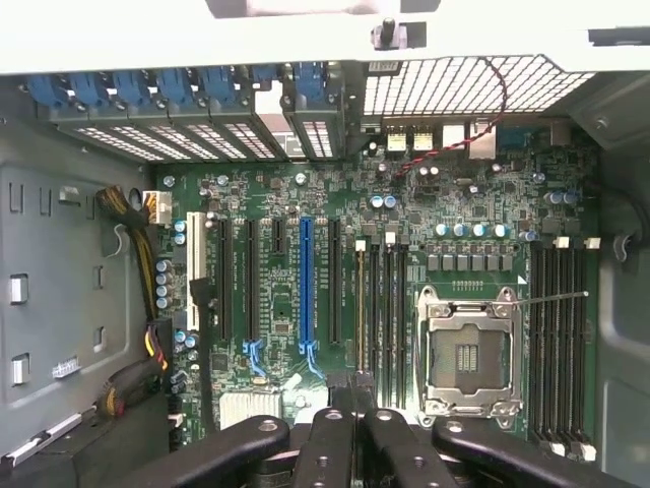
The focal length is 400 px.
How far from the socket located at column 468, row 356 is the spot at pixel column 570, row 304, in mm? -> about 80 millimeters
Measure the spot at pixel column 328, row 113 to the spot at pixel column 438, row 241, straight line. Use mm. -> about 143 millimeters
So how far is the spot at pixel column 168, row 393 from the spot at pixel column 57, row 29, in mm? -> about 249 millimeters
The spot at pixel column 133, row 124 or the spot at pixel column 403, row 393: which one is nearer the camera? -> the spot at pixel column 133, row 124
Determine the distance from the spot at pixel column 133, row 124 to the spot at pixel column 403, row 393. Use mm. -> about 246 millimeters
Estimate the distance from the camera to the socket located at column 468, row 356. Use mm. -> about 287 millimeters
